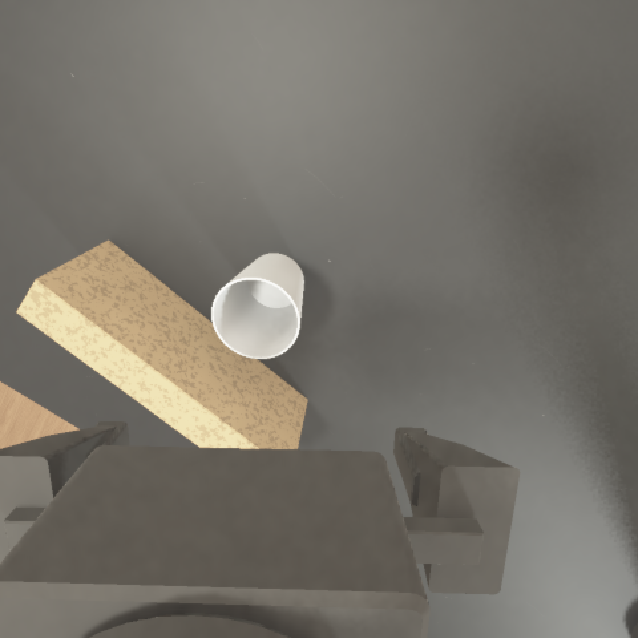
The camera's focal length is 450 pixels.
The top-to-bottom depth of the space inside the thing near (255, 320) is 2 inches.
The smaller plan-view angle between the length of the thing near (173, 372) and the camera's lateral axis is 42°.
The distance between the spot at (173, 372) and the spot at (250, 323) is 2 inches.
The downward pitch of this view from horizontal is 63°.
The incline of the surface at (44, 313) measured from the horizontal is 0°.
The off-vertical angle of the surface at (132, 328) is 0°.
